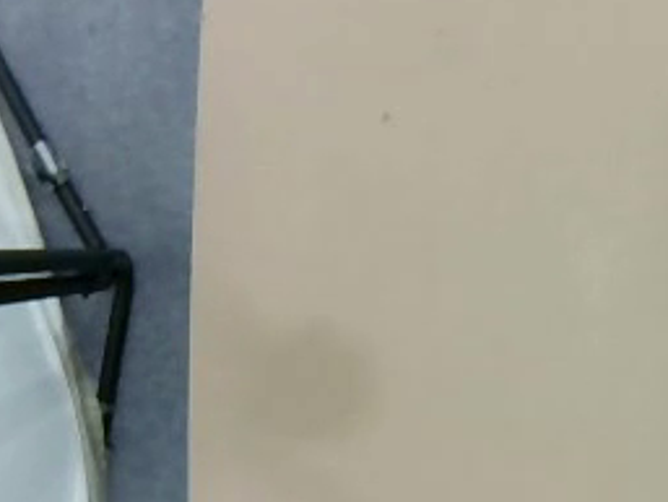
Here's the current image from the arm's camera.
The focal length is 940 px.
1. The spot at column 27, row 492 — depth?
106.2 centimeters.
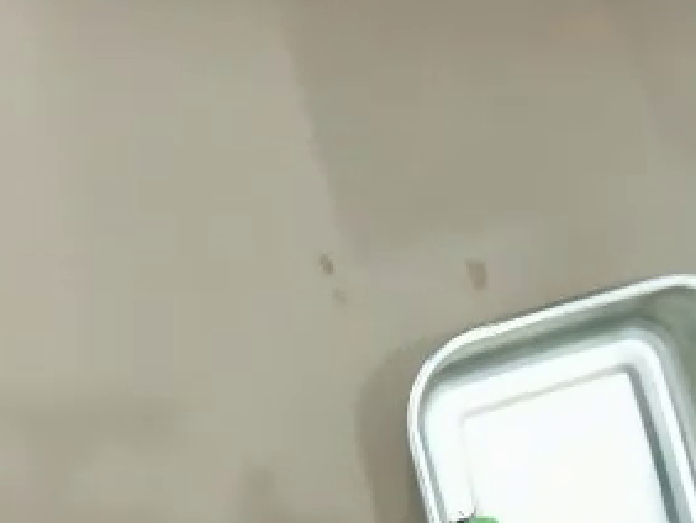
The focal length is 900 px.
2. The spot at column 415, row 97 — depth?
35.7 centimeters.
